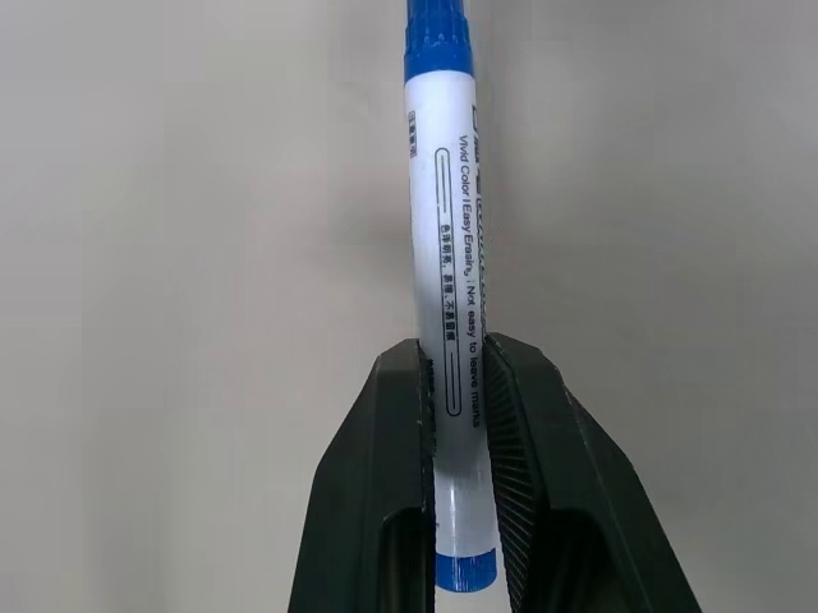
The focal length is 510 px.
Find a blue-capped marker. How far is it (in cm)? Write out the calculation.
Location: (441, 109)
Edge pixels: (417, 297), (482, 293)
Span in the image = sqrt((482 - 417)^2 + (297 - 293)^2) = 65 px
Actual span ≈ 1.1 cm
Distance = focal length * actual span / span in the image = 510 * 1.1 / 65 = 8.6 cm
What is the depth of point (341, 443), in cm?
6.7
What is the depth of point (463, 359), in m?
0.088
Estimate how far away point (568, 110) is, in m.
0.120
